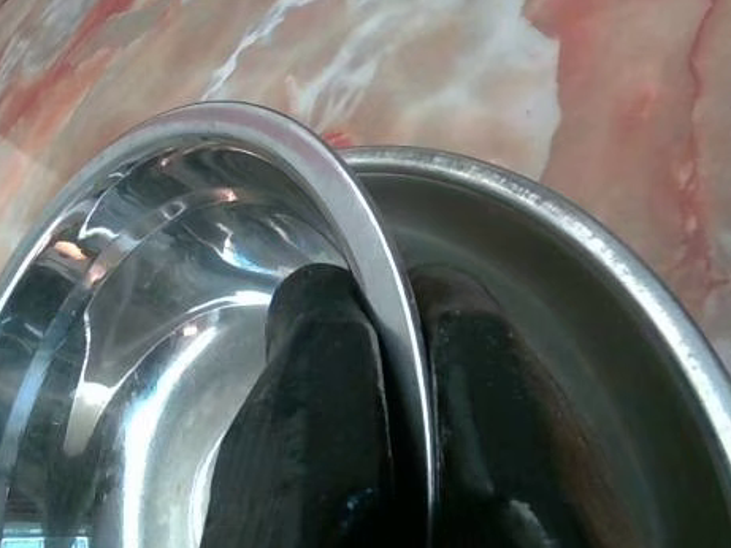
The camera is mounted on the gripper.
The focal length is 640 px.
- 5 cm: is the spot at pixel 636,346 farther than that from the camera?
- yes
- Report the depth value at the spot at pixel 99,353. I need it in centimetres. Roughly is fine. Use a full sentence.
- The distance from the camera to the spot at pixel 99,353 is 18 cm.
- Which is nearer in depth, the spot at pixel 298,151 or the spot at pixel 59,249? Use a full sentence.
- Between the spot at pixel 298,151 and the spot at pixel 59,249, the one closer to the camera is the spot at pixel 298,151.
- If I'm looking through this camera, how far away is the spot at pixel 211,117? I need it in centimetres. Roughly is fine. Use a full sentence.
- In this image, the depth of the spot at pixel 211,117 is roughly 12 cm.
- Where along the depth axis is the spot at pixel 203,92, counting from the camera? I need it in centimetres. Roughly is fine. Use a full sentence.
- Looking through the camera, the spot at pixel 203,92 is about 30 cm away.
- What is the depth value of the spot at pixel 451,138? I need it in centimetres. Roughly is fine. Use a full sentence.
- The depth at the spot at pixel 451,138 is 20 cm.
